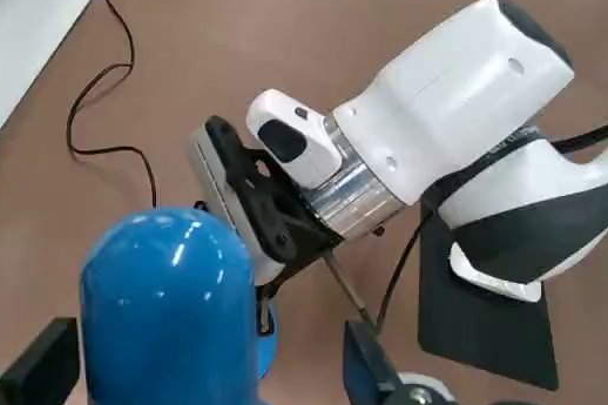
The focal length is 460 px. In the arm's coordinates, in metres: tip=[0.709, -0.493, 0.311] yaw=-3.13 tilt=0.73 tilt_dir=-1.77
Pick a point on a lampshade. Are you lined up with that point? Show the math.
Lampshade: at (168, 296)
Spot straight below the gripper: (214, 326)
Offset right in the image ≈ -0.017 m
Offset up in the image ≈ -0.005 m, after correcting for the viewing angle (in raw pixels, the point is above the landing spot)
Image right, in the arm's axes = (cos(yaw), sin(yaw)) = (cos(-3.13), sin(-3.13)) = (-1.000, -0.012)
Image up, in the arm's axes = (-sin(yaw), cos(yaw)) = (0.012, -1.000)
Move = offset right × image right + offset up × image up = -0.017 × (-1.000, -0.012) + (-0.005) × (0.012, -1.000) = (0.017, 0.005) m
New position = tip + move = (0.709, -0.493) + (0.017, 0.005) = (0.726, -0.488) m
Distance to move = √(0.017² + 0.005²) = 0.018 m
Lined up (within 0.02 m)? 0.018 < 0.02, so yes
